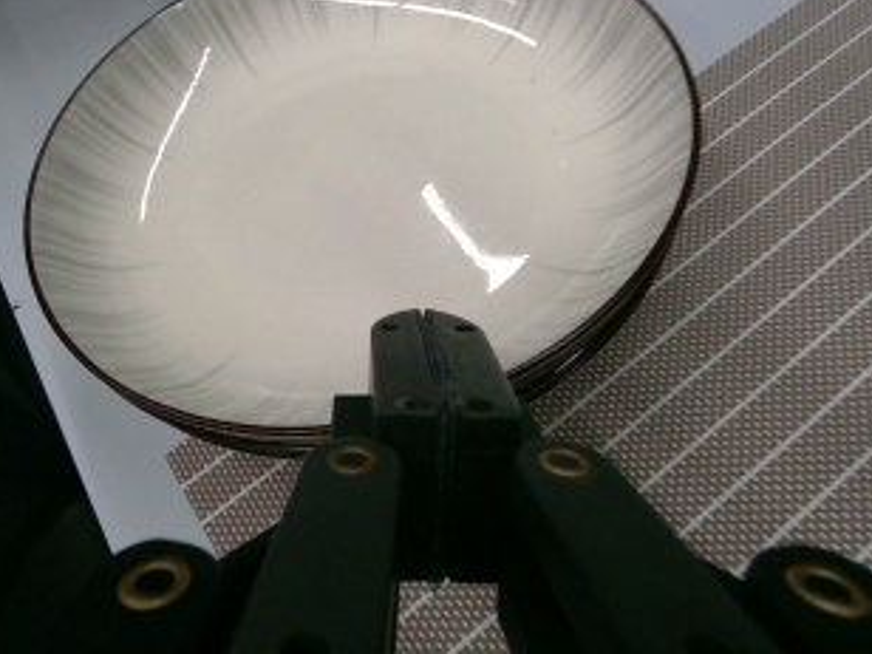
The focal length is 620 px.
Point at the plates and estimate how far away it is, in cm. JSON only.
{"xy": [355, 188], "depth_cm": 20.7}
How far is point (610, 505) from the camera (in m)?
0.056
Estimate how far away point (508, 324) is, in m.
0.169
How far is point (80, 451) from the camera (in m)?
0.186
